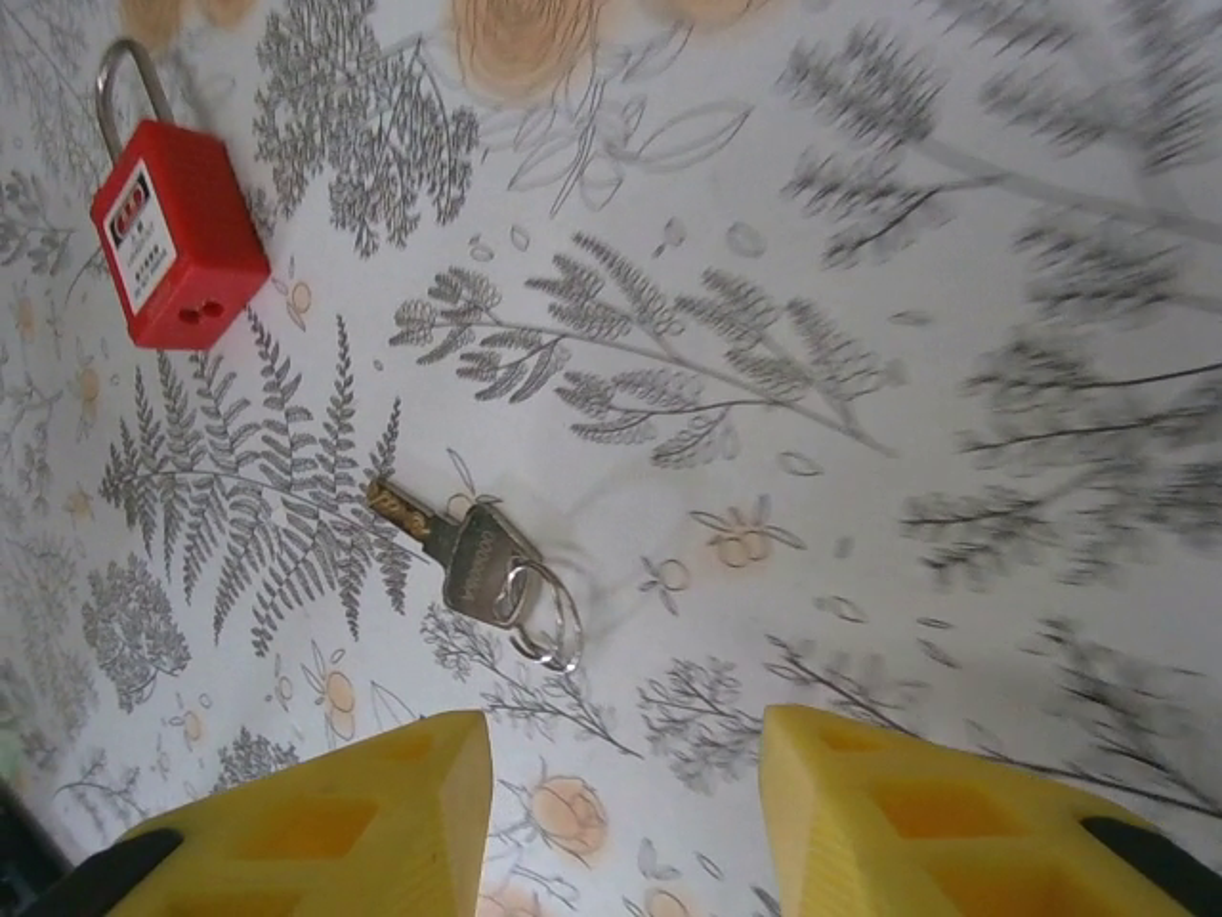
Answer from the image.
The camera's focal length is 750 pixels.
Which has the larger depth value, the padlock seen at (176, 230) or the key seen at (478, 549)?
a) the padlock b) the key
a
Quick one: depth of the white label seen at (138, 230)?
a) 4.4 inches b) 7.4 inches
b
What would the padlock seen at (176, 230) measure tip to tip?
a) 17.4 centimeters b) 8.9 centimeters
b
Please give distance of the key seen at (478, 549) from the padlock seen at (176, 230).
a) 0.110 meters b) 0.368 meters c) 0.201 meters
a
